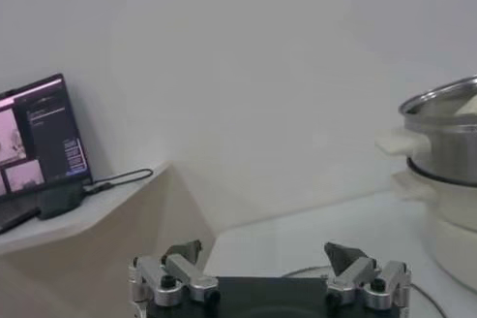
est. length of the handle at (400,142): 6 cm
